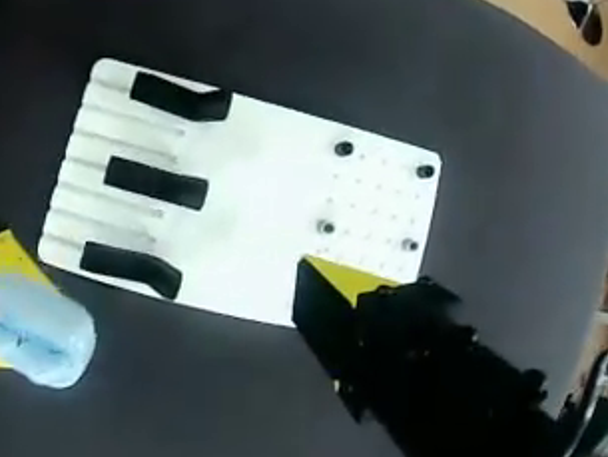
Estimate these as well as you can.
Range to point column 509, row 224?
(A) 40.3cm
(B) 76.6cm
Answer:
A
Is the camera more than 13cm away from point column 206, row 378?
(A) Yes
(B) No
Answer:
A
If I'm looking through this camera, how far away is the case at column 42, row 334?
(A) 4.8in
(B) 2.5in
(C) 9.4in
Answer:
A
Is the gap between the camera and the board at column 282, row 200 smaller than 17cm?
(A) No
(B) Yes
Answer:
A
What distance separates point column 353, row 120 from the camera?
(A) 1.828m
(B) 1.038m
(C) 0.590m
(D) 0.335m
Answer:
D
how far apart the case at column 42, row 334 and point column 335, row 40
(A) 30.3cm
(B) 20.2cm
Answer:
A
